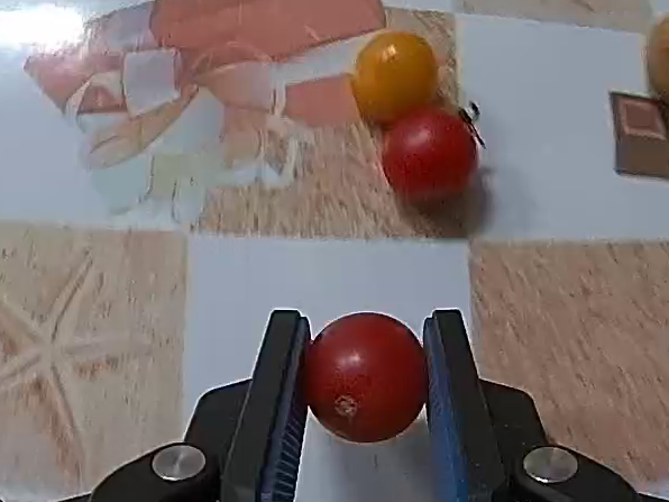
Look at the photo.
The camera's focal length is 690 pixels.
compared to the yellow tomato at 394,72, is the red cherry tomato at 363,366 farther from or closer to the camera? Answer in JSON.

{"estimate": "closer"}

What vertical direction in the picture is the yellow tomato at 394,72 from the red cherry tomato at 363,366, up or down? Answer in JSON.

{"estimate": "up"}

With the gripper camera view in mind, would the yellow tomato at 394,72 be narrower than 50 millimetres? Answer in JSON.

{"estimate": true}

